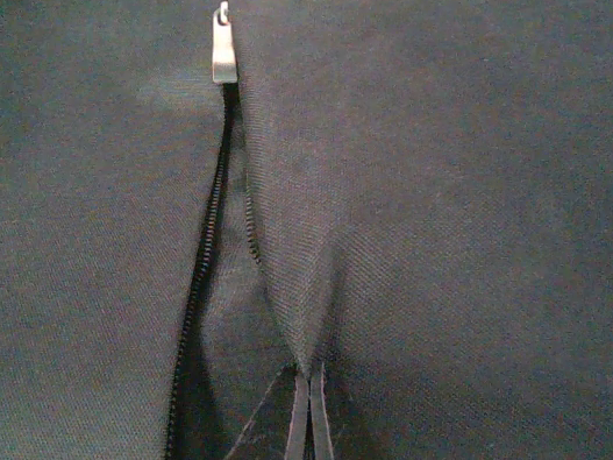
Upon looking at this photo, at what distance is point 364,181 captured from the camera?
166 millimetres

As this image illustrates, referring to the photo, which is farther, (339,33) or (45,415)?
(339,33)

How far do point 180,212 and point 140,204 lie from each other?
0.018m

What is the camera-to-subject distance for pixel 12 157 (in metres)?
0.194

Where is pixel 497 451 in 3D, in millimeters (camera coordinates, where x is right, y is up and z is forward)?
(54, -63, 129)

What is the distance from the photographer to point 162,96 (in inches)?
8.13

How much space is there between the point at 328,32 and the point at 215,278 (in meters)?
0.130

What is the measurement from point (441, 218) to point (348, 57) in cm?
9.2

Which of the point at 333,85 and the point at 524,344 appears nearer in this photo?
the point at 524,344

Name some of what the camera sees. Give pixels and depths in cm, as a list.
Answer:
- bag (489, 183): 16.8 cm

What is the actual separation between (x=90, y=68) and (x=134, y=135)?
0.052 meters

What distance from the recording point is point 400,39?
21.3cm

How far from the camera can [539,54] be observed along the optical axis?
0.207 m

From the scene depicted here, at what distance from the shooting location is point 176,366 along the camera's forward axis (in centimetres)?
14.1

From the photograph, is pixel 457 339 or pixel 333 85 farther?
pixel 333 85

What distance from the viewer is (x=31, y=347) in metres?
0.149

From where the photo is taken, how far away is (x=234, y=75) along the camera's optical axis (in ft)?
0.663

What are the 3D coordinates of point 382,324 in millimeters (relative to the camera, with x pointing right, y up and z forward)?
(23, -29, 140)
